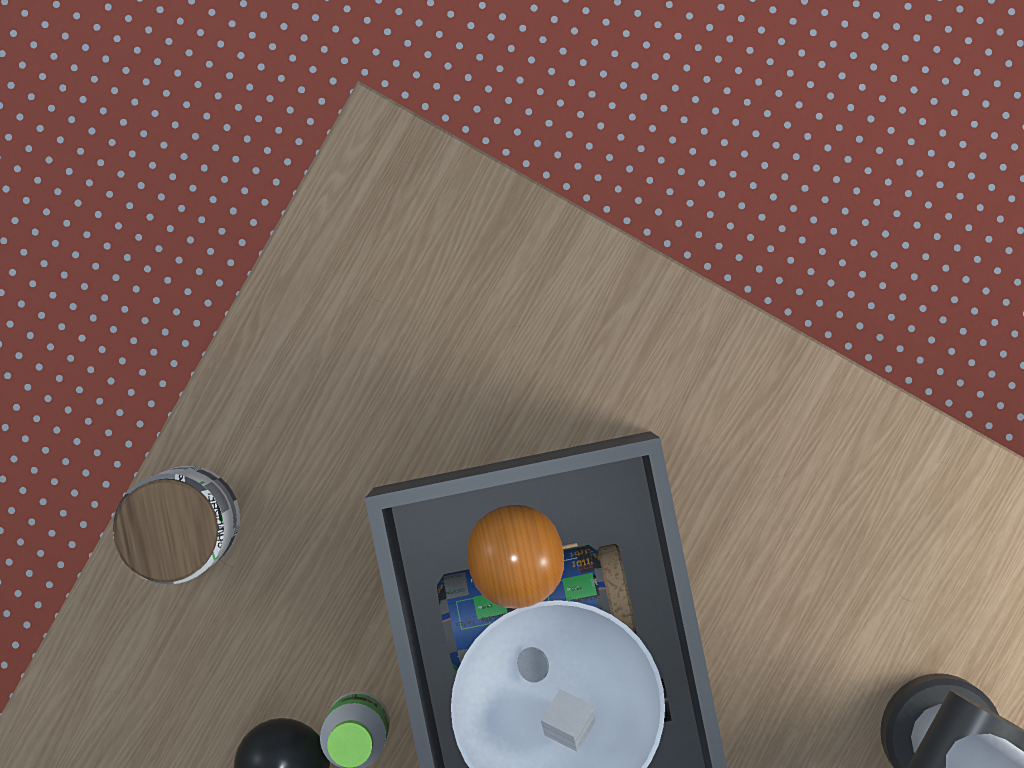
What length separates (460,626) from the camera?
1.791m

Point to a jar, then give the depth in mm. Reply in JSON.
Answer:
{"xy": [176, 524], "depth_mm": 1732}

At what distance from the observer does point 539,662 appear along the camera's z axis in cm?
178.6

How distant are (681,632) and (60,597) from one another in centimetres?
107.6

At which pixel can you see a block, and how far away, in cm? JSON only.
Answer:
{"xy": [568, 720], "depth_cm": 176.1}

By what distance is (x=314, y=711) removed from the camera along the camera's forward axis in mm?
1866

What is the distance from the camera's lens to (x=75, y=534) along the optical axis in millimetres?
2704

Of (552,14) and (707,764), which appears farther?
(552,14)

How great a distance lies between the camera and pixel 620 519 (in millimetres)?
1861

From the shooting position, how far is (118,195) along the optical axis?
8.850 ft

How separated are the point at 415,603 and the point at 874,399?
356 mm

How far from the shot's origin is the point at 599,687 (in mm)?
1796

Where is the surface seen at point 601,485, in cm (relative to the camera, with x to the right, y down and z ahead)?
(6.3, 7.2, 186.0)

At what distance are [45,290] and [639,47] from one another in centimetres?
65.8

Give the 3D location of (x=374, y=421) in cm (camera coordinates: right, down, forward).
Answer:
(-9.7, 2.7, 186.2)

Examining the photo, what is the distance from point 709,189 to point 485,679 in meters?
1.018

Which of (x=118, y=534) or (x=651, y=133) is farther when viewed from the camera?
(x=651, y=133)

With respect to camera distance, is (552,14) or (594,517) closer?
(594,517)

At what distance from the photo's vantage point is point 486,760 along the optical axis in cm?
177.6
